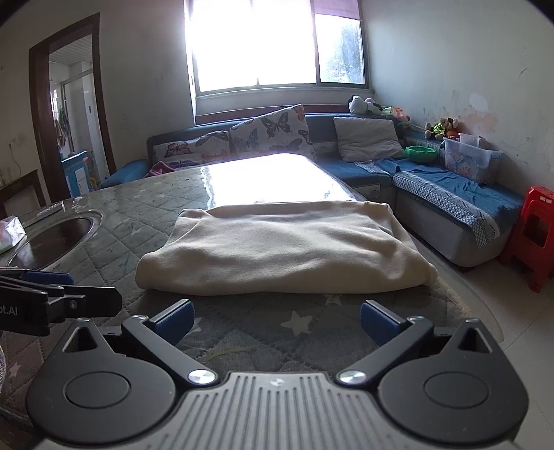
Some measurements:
**Question:** Depth of pixel (244, 129) from the viewer? Round it. Spell it out.
**Answer:** one hundred ninety centimetres

**Question:** Say the depth of pixel (110, 135). Round it. Spell it out.
**Answer:** one hundred eighty-three centimetres

**Question:** How much distance separates the camera from the desk at (242, 332)? Round it. Spell it out.
**Answer:** twenty centimetres

**Question:** How distant is the cream garment at (280, 245) from the quilted table at (138, 207)? Round it. Spell it out.
**Answer:** thirty-seven centimetres

**Question:** Pixel (240, 84) and pixel (110, 135): distance? Round it. Spell it out.
**Answer:** one hundred fifty-six centimetres

**Question:** Estimate, in the real 3D scene, the distance from pixel (468, 279) to the desk at (242, 332). Round it. Spell it out.
**Answer:** one hundred forty-six centimetres

**Question:** How long would a straight line from pixel (316, 41) to pixel (201, 71) be? Round it. Spell it out.
**Answer:** one hundred forty-two centimetres

**Question:** how far away is the quilted table at (138, 207) from the camera in this shot
Round it. Spell it out.
**Answer:** forty-seven centimetres

